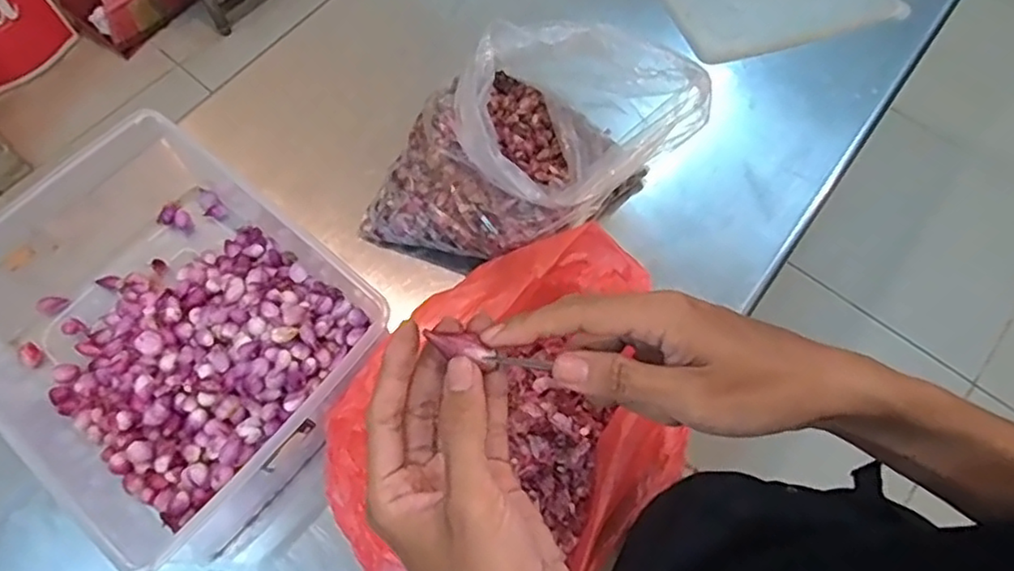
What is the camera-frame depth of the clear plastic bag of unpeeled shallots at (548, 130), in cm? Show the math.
Opposite edges: (390, 246), (639, 37)
True size parallel to the image plane ≈ 34.3 cm
Size in pixels = sqrt((639 - 390)^2 + (246 - 37)^2) = 325 px
Focal length ≈ 650 px
Distance = focal length * true size / size in pixels = 650 * 34.3 / 325 = 68.6 cm
